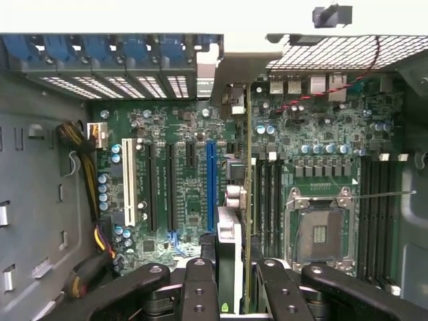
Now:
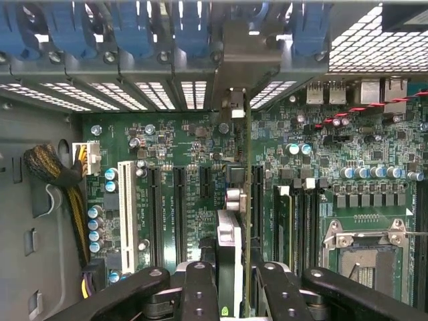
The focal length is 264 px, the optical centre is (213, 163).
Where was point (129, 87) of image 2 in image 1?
[131, 80]
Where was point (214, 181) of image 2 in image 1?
[197, 155]
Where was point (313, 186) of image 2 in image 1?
[274, 159]
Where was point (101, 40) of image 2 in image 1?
[114, 49]
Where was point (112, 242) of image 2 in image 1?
[117, 203]
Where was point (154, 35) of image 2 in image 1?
[148, 46]
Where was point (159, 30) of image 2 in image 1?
[151, 43]
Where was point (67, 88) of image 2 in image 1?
[88, 80]
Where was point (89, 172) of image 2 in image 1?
[100, 146]
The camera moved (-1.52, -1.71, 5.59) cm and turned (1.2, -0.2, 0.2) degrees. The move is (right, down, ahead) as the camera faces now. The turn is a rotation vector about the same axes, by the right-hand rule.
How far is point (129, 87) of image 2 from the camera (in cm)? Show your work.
In image 1: (131, 80)
Lens distortion: small
With the camera's turn undone = (131, 80) rotated by (-1.2, 0.2, -0.2) degrees = (132, 86)
Disparity in x = 132 - 129 = 3 px, too small to triangulate
Depth by eye: about 12.2 cm
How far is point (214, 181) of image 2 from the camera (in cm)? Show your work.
In image 1: (197, 155)
Lens distortion: small
With the camera's turn undone = (197, 155) rotated by (-1.2, 0.2, -0.2) degrees = (198, 161)
Disparity in y = 161 - 181 = -20 px
Pixels from centre = 161 - 163 = -2 px
Depth = (focal length * move down - pixels from centre * move ahead) / disparity = (264 * (-1.71) - (-2) * 5.59) / (-20) = (-451.44 - (-11.18)) / (-20) = -440.26 / (-20) = 22.0 cm
